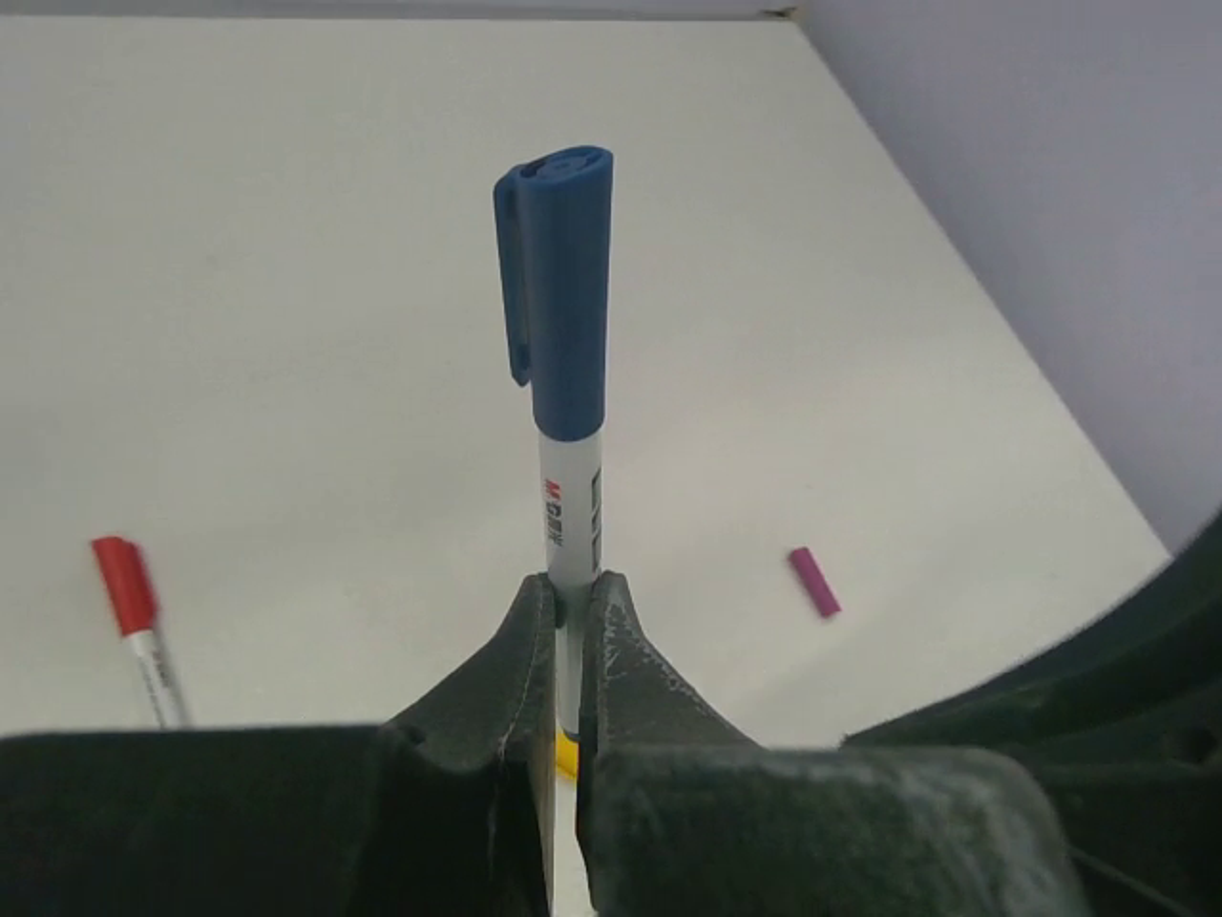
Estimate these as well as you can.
Query: A guess about which side of the blue cap seen at column 554, row 201 the red cap seen at column 121, row 562 is on turned out correct. Which side was guessed, right or left?
Result: Left
Query: Suppose the red cap seen at column 121, row 562 and a cup placed at the exact middle of the image trade positions. Which way does the cup travel, right or left?
Result: Left
Query: Would the blue cap seen at column 554, row 201 take up less of the picture if it were relocated to the red cap seen at column 121, row 562's position?
Result: Yes
